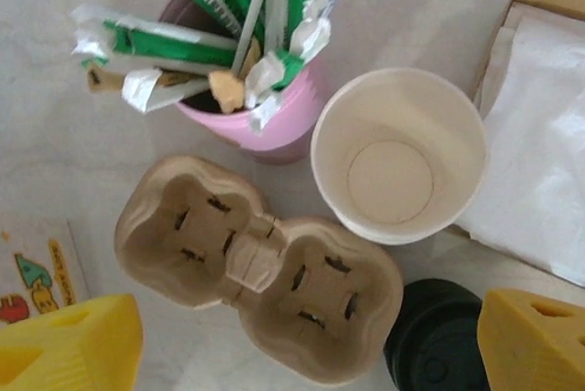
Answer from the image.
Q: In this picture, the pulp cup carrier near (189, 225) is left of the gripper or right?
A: Left.
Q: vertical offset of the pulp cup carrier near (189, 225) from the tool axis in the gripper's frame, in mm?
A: Down by 162 mm.
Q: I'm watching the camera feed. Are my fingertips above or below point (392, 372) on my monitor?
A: Above.
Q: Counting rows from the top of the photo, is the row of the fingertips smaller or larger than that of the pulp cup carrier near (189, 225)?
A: Larger.
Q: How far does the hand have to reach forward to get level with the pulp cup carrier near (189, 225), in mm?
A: About 252 mm.
